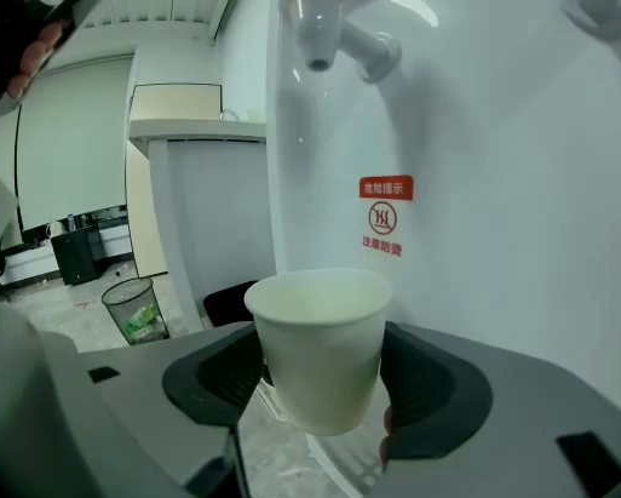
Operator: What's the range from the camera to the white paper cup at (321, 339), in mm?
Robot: about 59 millimetres
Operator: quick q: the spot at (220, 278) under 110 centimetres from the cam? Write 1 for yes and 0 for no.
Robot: 1
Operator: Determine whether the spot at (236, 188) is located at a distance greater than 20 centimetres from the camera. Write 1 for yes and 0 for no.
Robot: 1
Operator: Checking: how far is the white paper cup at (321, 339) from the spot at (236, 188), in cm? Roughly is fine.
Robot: about 58 centimetres
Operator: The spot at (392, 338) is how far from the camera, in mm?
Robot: about 72 millimetres
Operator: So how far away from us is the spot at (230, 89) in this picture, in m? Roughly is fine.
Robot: about 1.12 metres
